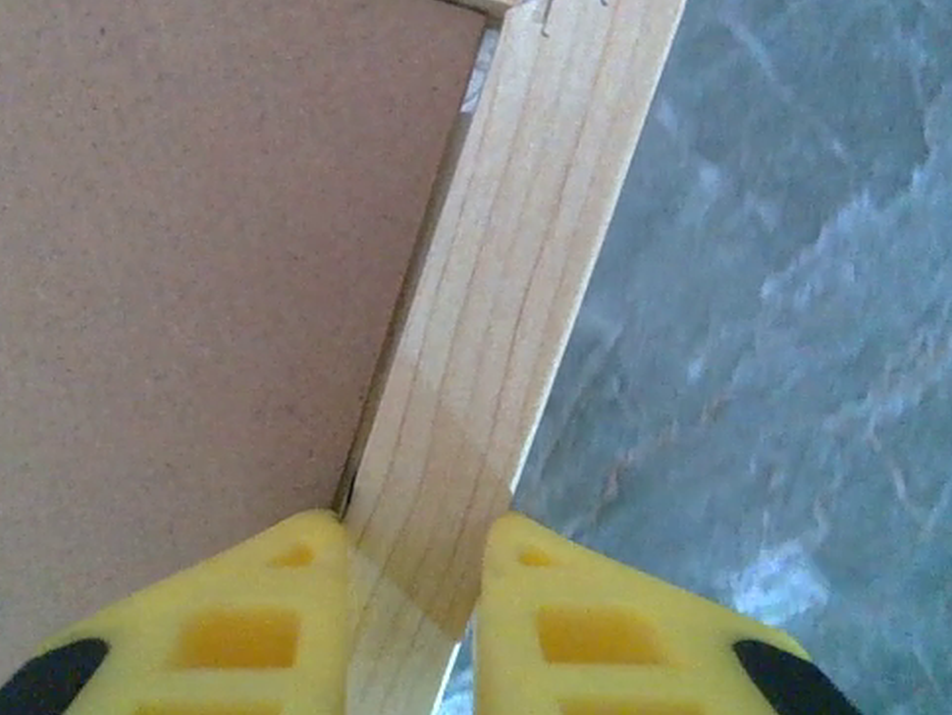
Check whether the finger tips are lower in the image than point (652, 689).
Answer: No.
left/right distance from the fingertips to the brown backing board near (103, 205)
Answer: Left: 4.6 cm.
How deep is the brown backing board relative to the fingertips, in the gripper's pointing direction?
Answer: 3.6 cm.
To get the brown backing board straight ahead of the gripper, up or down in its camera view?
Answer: Up.
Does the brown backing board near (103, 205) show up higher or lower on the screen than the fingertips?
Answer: Higher.
